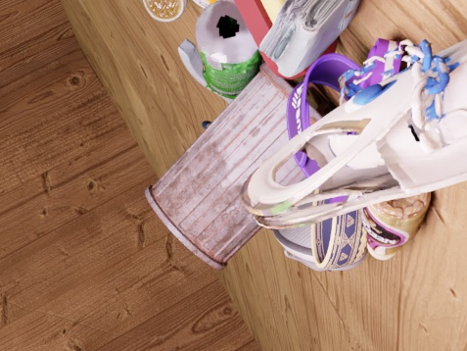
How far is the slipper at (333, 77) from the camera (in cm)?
80.9
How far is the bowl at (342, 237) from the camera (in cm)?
100.5
